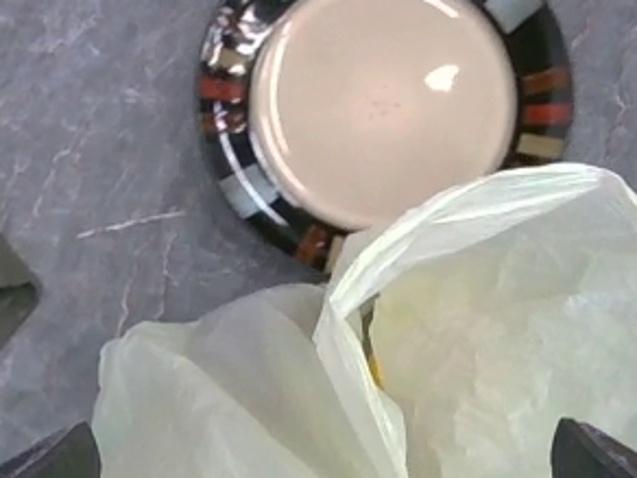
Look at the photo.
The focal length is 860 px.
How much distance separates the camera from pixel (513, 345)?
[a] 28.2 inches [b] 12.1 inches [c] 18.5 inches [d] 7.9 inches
[b] 12.1 inches
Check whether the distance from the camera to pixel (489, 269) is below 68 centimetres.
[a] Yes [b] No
[a] Yes
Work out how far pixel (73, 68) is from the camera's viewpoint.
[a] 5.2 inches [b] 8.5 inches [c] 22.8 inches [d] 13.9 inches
[c] 22.8 inches
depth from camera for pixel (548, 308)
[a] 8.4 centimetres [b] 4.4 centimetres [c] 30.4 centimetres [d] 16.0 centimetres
[c] 30.4 centimetres
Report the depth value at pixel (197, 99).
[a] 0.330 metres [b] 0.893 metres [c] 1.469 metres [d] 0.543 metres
[d] 0.543 metres
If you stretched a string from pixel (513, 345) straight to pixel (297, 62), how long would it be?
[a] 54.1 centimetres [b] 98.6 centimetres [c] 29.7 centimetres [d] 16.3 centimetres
[c] 29.7 centimetres
